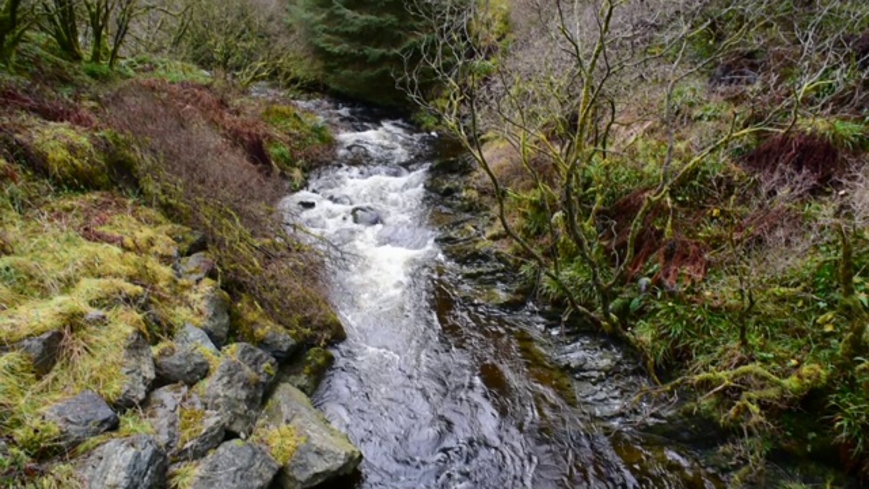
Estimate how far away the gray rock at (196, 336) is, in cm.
379.5
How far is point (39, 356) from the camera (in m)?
2.941
